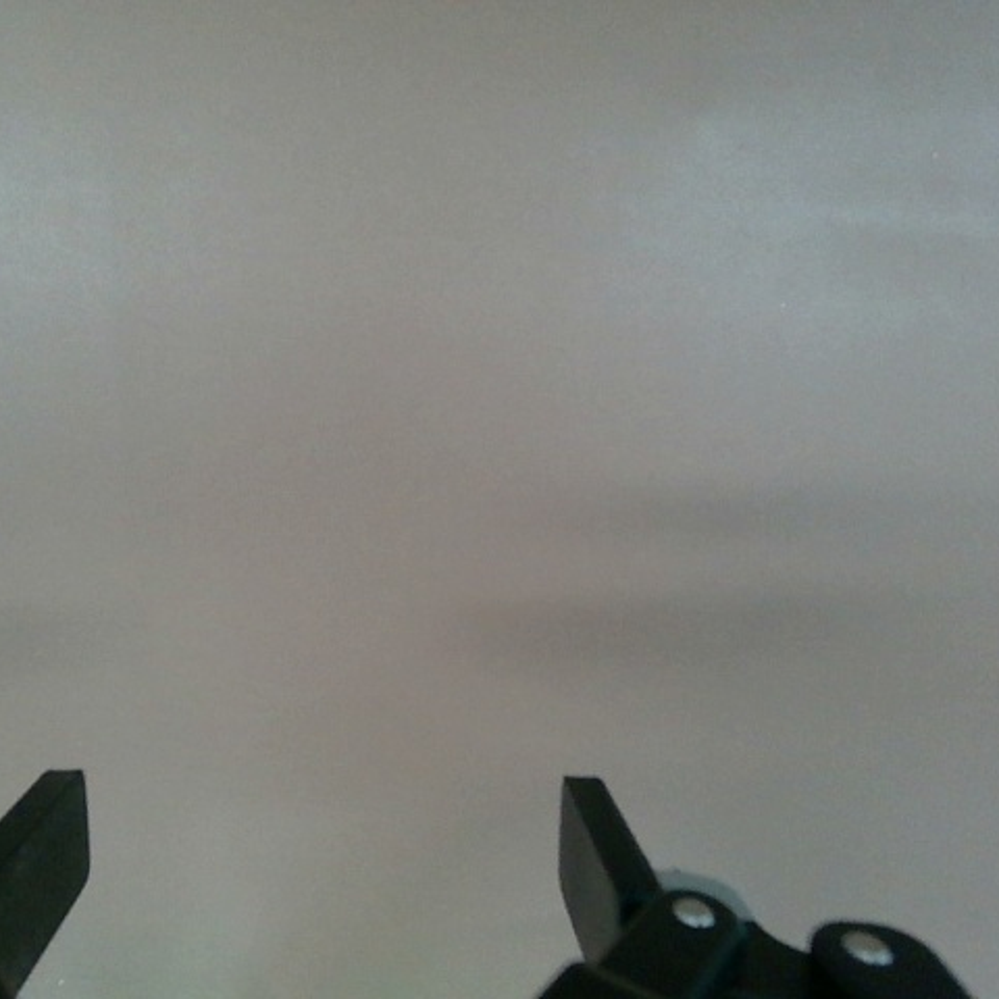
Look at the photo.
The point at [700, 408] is 0.000 meters above the table.
